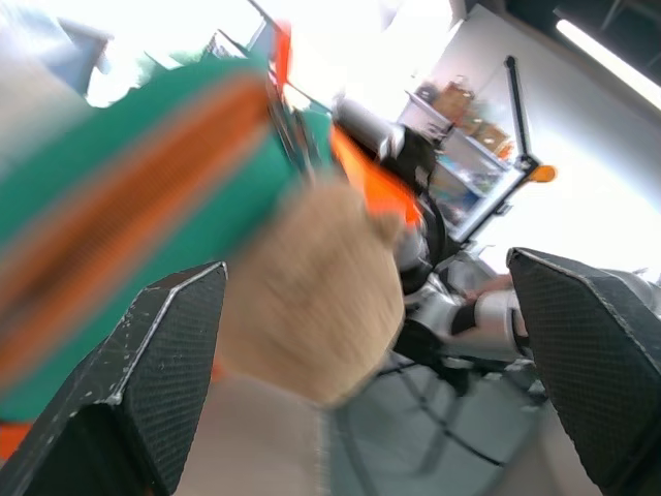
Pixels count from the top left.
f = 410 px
The camera is separated from the point at 639,438 by 64mm.
The camera is separated from the point at 537,343 by 92mm.
The camera is separated from the point at 473,333 by 394mm.
The camera is separated from the point at 205,277 by 88mm.
